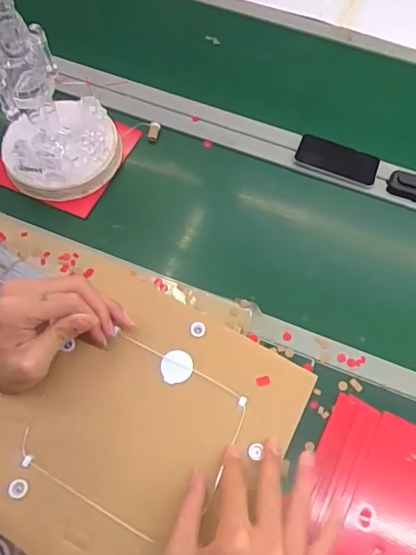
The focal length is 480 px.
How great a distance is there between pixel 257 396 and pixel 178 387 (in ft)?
0.22

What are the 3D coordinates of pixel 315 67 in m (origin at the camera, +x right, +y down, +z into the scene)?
(0.240, -0.472, 1.050)

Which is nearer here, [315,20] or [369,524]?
[369,524]

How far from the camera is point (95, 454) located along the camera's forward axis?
387 mm

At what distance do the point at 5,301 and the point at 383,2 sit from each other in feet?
3.70

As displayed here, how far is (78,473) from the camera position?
0.38 meters

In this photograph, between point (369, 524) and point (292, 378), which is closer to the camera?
point (292, 378)

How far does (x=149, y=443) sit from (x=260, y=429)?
0.09 meters

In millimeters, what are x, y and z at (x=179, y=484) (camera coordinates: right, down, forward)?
(-21, 158, 381)

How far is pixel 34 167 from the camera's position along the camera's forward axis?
2.708ft

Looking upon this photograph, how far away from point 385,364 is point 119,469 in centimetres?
50.5

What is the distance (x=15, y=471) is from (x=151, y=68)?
1071 mm

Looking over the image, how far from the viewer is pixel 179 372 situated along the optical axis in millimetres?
410

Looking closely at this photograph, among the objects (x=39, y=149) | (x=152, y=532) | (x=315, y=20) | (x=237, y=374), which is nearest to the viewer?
(x=152, y=532)

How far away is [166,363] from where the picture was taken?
412 mm

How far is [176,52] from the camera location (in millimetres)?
1154

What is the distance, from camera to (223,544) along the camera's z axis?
30.5cm

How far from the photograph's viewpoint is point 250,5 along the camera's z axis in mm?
1118

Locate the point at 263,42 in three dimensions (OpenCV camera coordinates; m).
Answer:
(0.128, -0.542, 1.081)

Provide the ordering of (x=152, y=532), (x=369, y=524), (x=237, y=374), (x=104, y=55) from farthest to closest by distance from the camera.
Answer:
(x=104, y=55), (x=369, y=524), (x=237, y=374), (x=152, y=532)

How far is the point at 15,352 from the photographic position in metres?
0.36

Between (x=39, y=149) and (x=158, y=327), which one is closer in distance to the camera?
(x=158, y=327)

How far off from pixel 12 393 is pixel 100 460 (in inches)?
3.46
